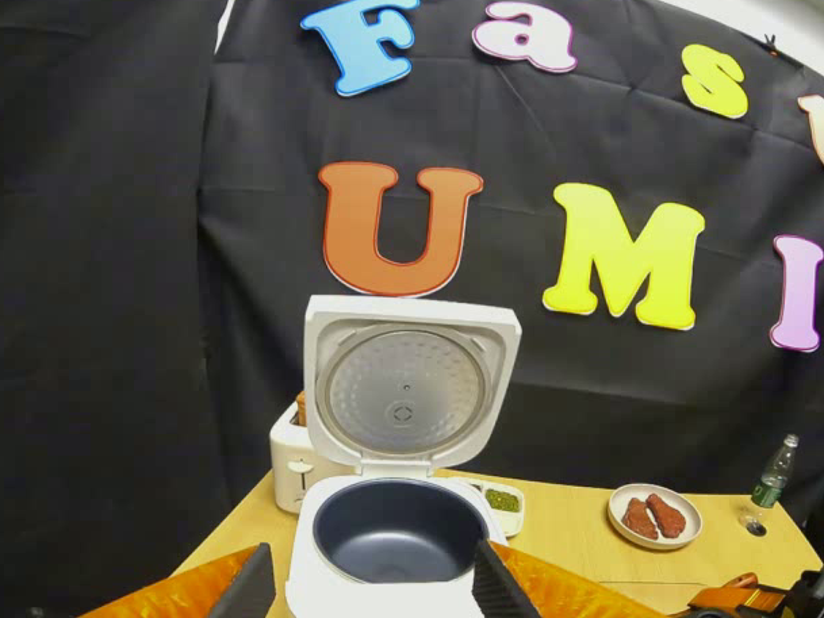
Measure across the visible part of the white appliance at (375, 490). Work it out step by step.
True span ≈ 21.1 cm
Edges: (310, 485), (484, 499)
Span in pixels = sqrt((484 - 310)^2 + (499 - 485)^2) = 175 px
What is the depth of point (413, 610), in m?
0.294
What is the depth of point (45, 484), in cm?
52.9
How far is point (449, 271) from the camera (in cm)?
77.4
